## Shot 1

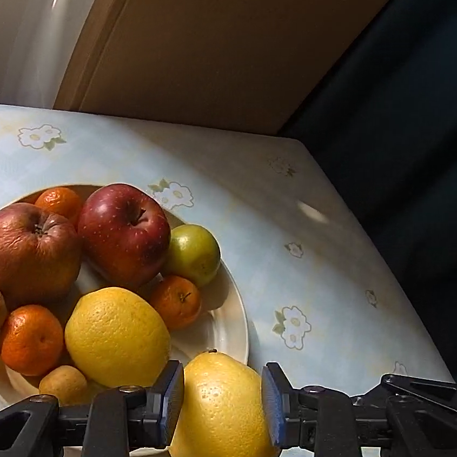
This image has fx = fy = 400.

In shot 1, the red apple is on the left.
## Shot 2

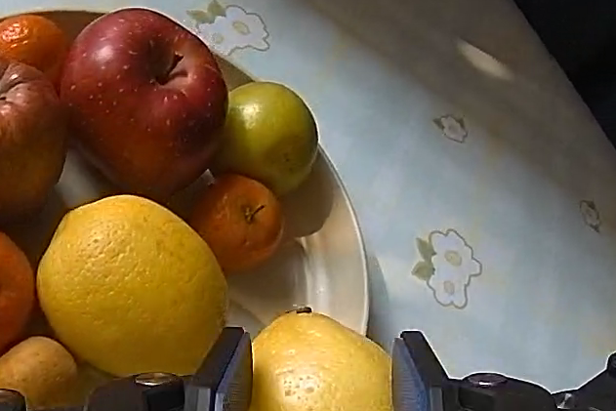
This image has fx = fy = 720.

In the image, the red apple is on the left.
